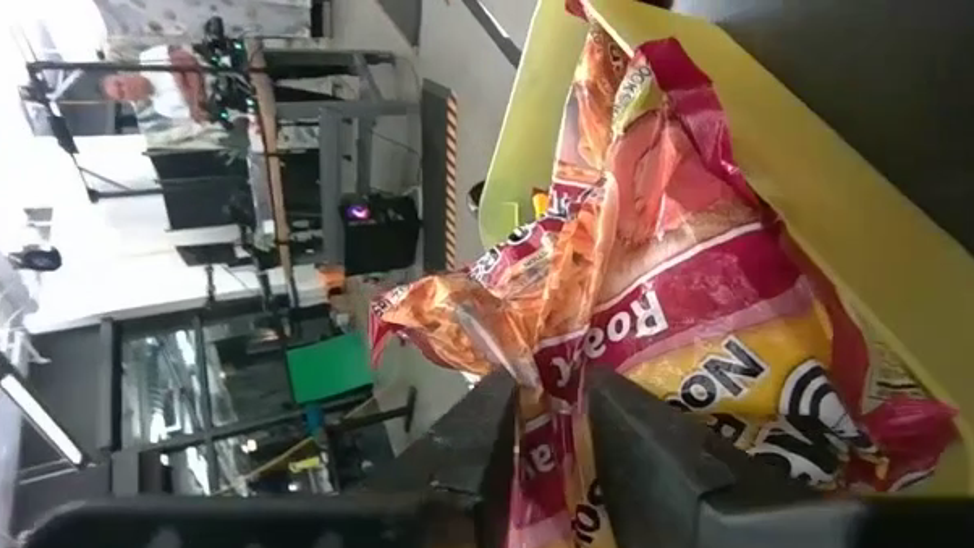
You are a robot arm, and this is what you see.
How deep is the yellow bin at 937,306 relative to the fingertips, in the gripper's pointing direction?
0.4 inches.
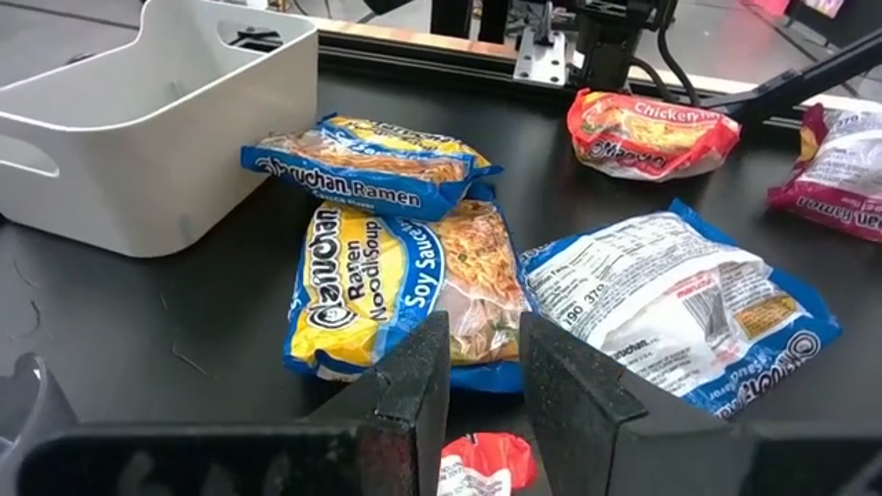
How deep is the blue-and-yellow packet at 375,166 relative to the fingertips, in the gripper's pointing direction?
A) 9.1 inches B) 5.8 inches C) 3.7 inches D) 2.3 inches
B)
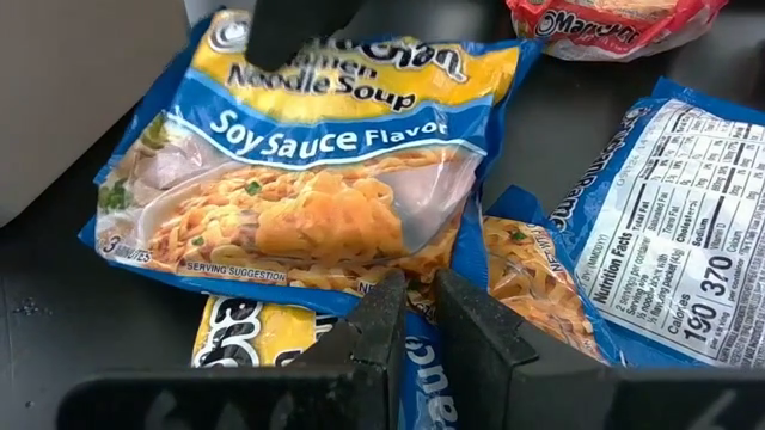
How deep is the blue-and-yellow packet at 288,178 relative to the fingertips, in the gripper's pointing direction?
0.3 inches.
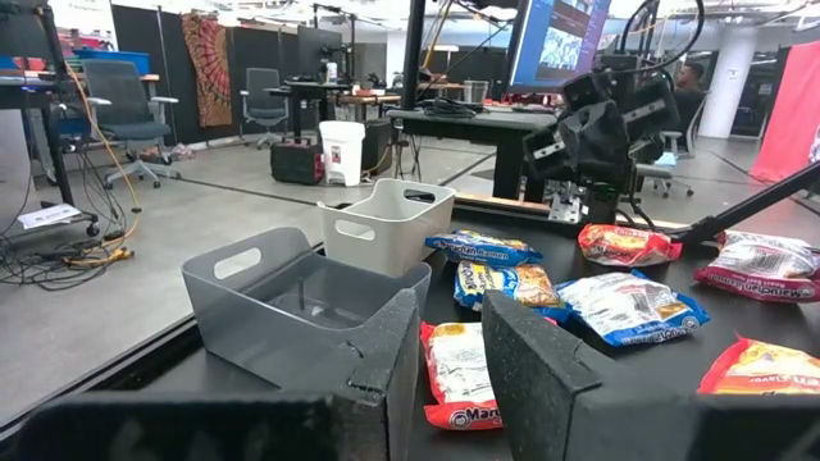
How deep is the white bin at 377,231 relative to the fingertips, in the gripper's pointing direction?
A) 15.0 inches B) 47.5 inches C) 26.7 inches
A)
